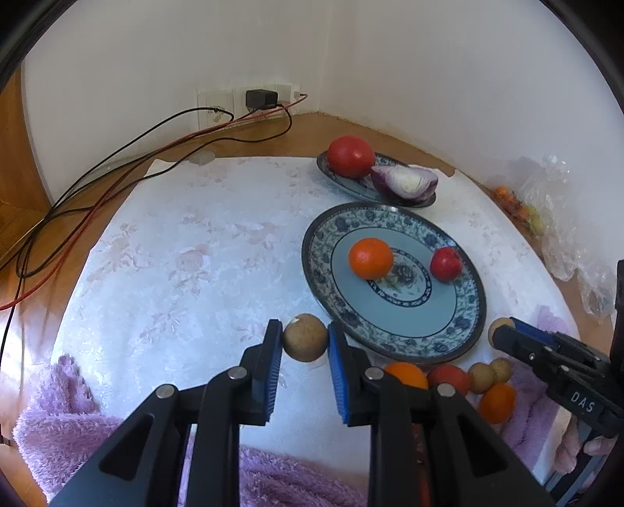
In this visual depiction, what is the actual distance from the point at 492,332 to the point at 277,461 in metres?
0.169

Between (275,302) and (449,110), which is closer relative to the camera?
(275,302)

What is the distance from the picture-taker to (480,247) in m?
0.251

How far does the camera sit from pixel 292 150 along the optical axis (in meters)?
0.380

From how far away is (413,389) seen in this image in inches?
2.86

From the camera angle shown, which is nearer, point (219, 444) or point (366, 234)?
point (219, 444)

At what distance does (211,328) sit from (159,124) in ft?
1.078

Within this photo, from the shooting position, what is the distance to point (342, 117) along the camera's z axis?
24.36 inches

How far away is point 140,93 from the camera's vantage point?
258 millimetres

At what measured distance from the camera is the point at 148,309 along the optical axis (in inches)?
5.94

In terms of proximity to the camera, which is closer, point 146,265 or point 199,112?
point 146,265

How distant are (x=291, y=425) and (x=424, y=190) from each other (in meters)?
0.255

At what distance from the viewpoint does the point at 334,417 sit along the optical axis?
0.121 m

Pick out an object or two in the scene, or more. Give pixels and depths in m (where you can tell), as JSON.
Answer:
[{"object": "plastic bag", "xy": [545, 202]}, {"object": "red apple", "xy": [446, 263], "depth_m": 0.182}, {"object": "tomato", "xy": [350, 156], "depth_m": 0.280}, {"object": "small brown round fruit", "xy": [304, 337], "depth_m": 0.107}, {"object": "large blue patterned plate", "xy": [312, 250], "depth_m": 0.191}, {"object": "smaller plate", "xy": [357, 188]}]

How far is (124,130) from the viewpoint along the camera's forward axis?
0.279m

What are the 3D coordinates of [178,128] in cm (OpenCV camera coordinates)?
(-24.3, -27.5, 36.6)

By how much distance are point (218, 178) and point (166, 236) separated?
0.124 meters

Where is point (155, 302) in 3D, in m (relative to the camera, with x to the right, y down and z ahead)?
(-0.111, 0.026, 0.156)
